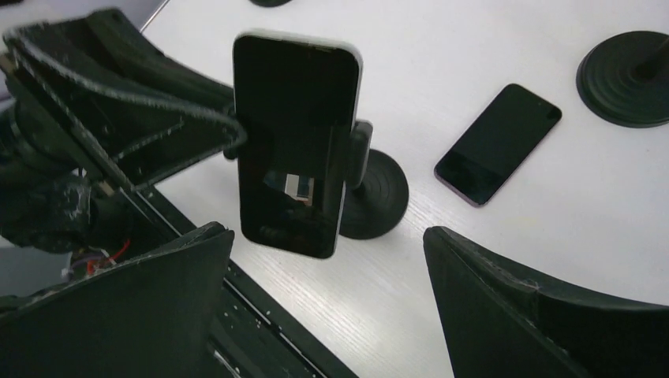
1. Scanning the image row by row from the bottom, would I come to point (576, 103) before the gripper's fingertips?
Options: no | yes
no
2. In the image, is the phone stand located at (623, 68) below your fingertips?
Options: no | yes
no
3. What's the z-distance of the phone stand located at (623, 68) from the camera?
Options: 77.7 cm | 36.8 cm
36.8 cm
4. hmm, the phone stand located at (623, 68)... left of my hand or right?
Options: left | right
right
